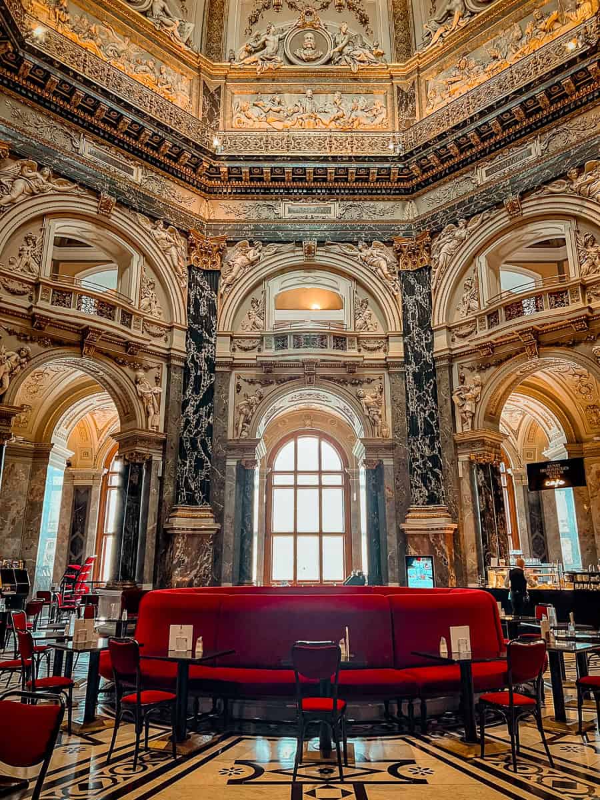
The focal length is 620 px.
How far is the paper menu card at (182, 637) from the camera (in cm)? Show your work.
Edges: (180, 624), (180, 652)
Physical span ≈ 29.0 cm
Span in the image = 652 - 624 = 28 px
Depth = focal length · physical span / span in the image = 620 · 29.0 / 28 = 642.1 cm
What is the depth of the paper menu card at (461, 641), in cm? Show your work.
Edges: (459, 626), (461, 660)
Physical span ≈ 34.4 cm
Span in the image = √((461 - 459)² + (660 - 626)²) = 34 px
Depth = focal length · physical span / span in the image = 620 · 34.4 / 34 = 627.3 cm
